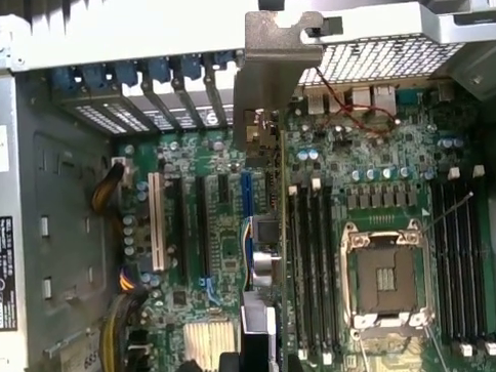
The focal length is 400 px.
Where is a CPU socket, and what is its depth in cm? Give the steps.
Position in the image: (384, 264)
Opposite edges: (384, 231), (389, 331)
Span in pixels = √((389 − 384)² + (331 − 231)²) = 100 px
True span ≈ 8.6 cm
Depth = focal length × true span / span in pixels = 400 × 8.6 / 100 = 34.4 cm
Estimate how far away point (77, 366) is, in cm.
28.3
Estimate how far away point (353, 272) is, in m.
0.353
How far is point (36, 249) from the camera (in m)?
0.238
